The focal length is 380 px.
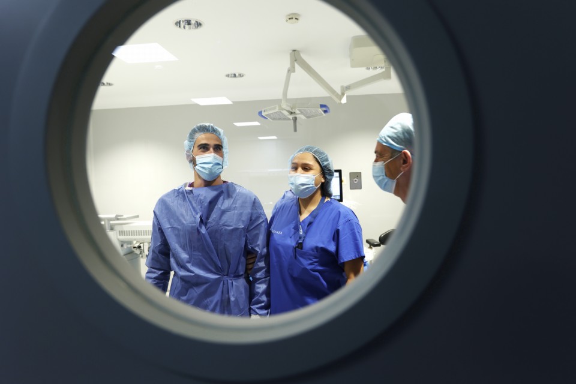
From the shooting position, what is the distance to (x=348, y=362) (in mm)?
344

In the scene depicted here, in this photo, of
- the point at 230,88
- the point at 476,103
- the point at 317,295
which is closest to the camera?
the point at 476,103

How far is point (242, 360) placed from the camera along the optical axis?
1.14ft

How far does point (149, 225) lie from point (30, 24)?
2.15 metres

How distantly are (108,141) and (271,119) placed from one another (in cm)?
198

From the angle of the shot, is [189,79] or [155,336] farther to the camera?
[189,79]

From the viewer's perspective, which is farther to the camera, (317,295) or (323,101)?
(323,101)

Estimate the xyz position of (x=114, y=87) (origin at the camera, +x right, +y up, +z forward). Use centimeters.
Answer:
(-141, 85, 312)

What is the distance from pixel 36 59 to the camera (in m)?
0.36

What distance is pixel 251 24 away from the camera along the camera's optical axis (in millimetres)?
2021

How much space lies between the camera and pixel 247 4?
5.95 feet

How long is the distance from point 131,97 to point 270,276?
275 cm

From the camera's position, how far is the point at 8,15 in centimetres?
37

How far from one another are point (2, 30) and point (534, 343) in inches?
22.5

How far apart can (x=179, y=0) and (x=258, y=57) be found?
7.31ft

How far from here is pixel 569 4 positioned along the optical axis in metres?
0.32

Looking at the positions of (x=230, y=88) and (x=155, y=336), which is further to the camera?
(x=230, y=88)

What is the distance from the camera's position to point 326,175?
151cm

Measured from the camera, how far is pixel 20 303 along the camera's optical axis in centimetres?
39

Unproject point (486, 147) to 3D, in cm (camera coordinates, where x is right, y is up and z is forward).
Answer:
(17, 4, 33)

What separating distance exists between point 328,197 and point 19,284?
1165 millimetres

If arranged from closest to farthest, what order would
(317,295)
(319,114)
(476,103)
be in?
(476,103), (317,295), (319,114)

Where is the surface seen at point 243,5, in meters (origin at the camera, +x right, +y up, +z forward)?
(-0.21, 0.88, 1.82)
